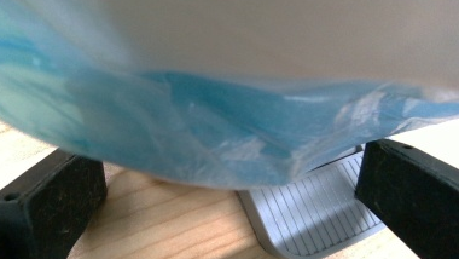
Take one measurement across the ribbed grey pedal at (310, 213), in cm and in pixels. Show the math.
Physical size: about 3.7 cm
Endpoints: (255, 233), (355, 198)
Apparent size = sqrt((355 - 255)^2 + (233 - 198)^2) = 106 px
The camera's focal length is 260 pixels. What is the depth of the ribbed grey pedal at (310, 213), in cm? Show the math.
Depth = focal length * physical size / apparent size = 260 * 3.7 / 106 = 9.1 cm
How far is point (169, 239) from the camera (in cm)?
9.3
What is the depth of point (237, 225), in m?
0.10
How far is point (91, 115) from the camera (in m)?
0.09
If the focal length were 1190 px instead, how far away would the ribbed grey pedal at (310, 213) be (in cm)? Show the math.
Depth = focal length * physical size / apparent size = 1190 * 3.7 / 106 = 41.5 cm
